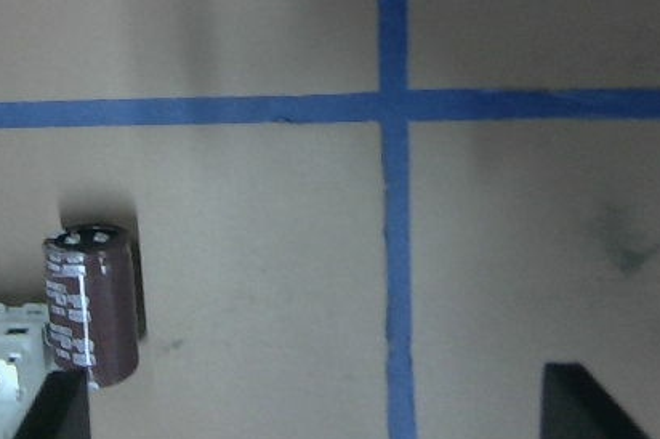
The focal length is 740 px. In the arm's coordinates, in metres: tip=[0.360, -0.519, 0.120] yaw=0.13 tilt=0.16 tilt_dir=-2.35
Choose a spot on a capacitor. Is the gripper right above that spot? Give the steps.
Capacitor: at (88, 260)
Spot straight below the gripper: (324, 209)
Gap right in the image: about -0.084 m
Gap up in the image: about -0.014 m
Image right, in the arm's axes = (cos(yaw), sin(yaw)) = (cos(0.13), sin(0.13)) = (0.992, 0.130)
Image up, in the arm's axes = (-sin(yaw), cos(yaw)) = (-0.130, 0.992)
Move = gap right * image right + gap up * image up = -0.084 * (0.992, 0.130) + (-0.014) * (-0.130, 0.992) = (-0.082, -0.025) m
Target = tip + move = (0.360, -0.519) + (-0.082, -0.025) = (0.278, -0.544) m
Distance to move = sqrt((-0.082)^2 + (-0.025)^2) = 0.086 m
Lined up (within 0.02 m)? 0.086 >= 0.02, so no
